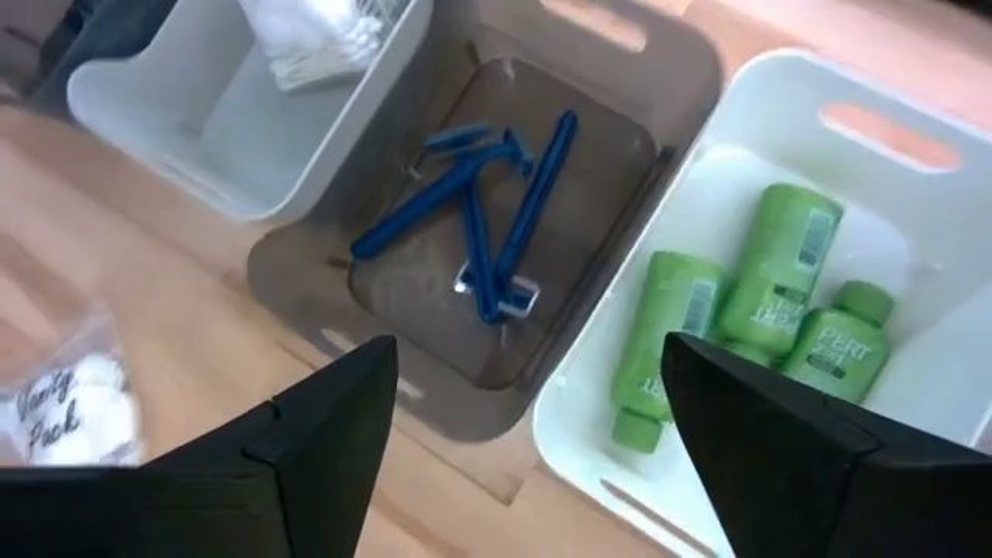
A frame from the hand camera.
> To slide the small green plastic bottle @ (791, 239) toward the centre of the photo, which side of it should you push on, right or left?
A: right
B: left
A
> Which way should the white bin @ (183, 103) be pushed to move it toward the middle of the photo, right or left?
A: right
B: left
A
